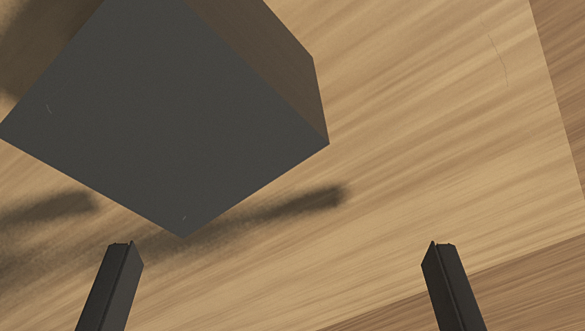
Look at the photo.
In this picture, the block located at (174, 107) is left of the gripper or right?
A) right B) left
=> B)
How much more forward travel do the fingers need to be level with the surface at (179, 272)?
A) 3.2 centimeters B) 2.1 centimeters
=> A)
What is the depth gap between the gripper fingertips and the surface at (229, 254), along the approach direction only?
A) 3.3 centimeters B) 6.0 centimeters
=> A)
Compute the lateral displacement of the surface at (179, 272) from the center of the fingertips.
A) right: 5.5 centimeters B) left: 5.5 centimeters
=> B)
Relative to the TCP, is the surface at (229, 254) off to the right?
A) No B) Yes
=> A)
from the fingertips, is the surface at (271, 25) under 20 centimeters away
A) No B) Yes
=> B)
